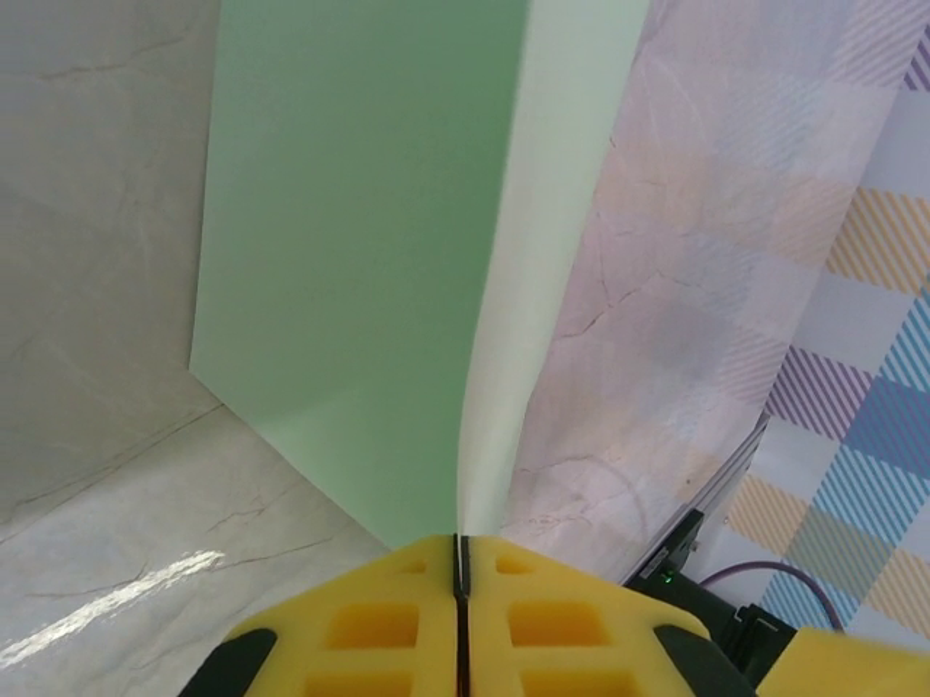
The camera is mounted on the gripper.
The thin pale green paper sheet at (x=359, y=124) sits 2.7 inches from the gripper's fingertips.
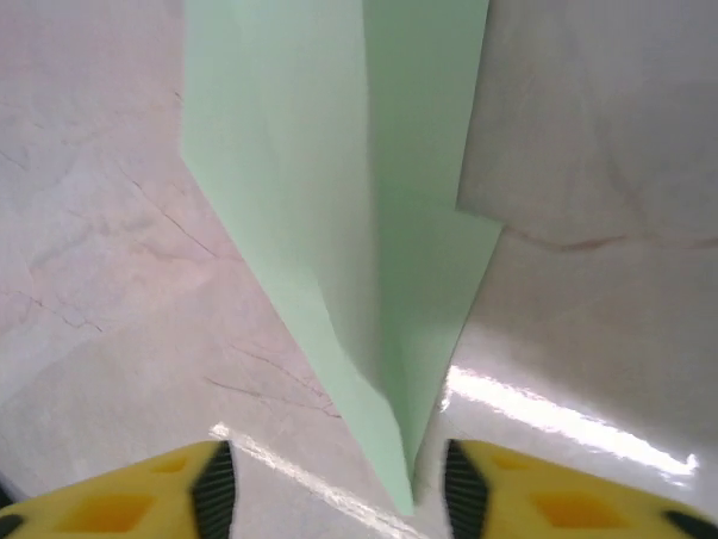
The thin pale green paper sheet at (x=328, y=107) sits 3.5 inches from the gripper's fingertips.
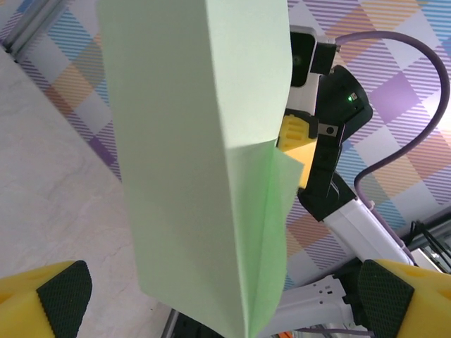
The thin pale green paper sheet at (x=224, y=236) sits 1.1 inches from the gripper's fingertips.
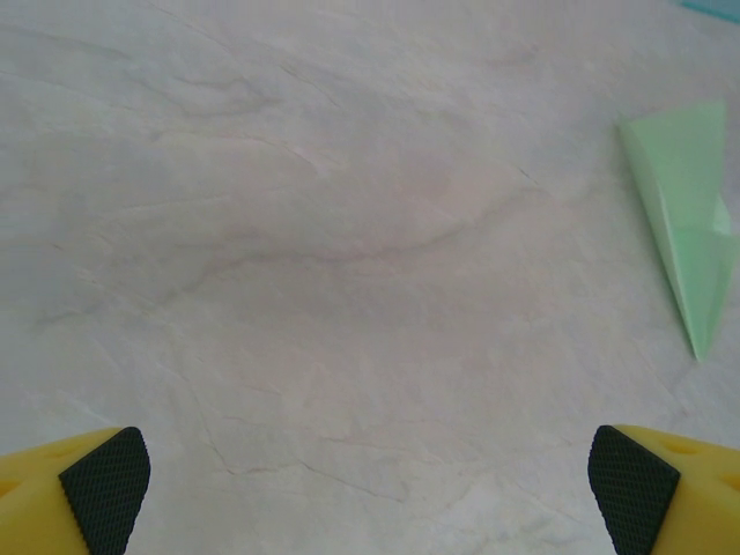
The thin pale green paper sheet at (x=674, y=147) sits 17.2 inches from the gripper's fingertips.
